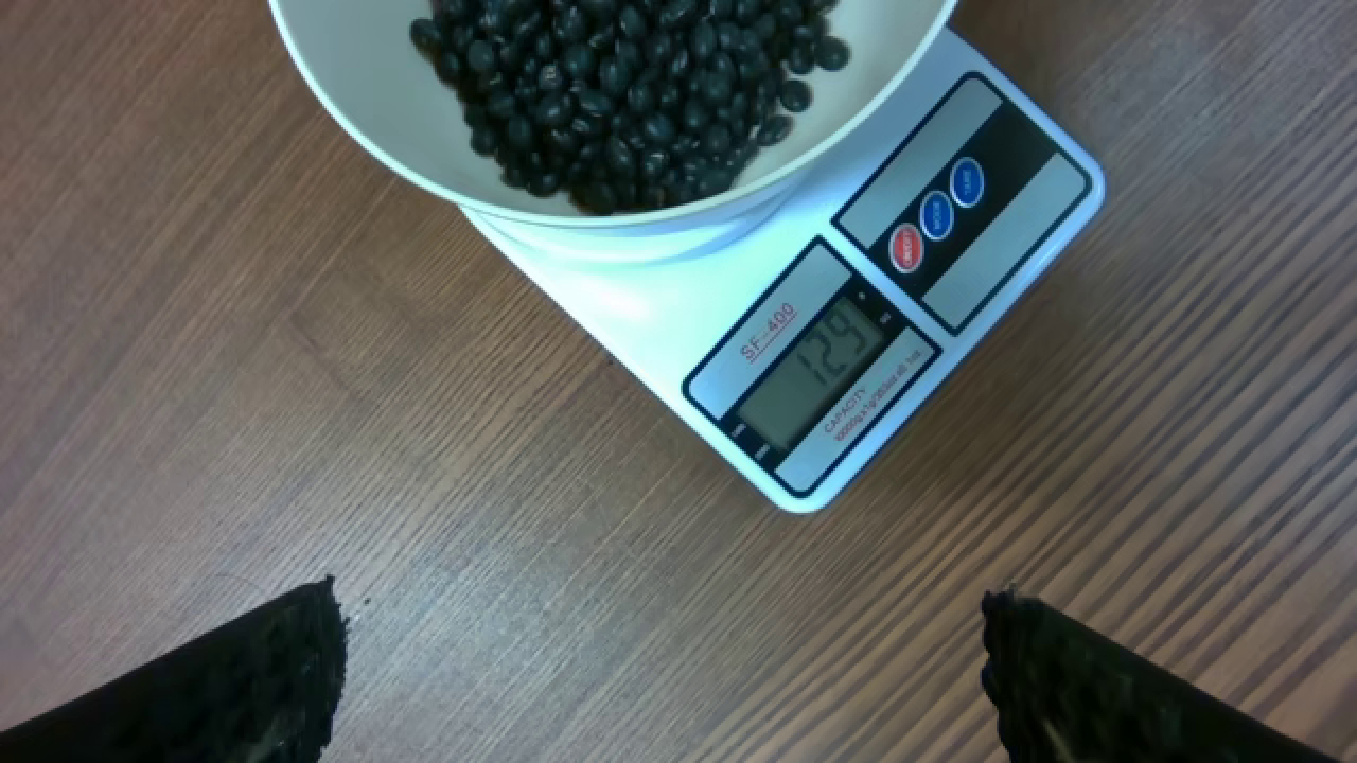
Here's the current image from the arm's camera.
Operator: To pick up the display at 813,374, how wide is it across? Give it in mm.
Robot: 21
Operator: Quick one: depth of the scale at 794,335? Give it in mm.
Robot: 223
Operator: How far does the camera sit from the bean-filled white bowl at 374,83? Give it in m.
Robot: 0.18
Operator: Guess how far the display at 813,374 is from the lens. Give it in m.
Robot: 0.22
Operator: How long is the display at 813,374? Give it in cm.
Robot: 5
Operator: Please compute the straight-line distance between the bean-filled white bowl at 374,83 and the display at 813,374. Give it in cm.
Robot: 15
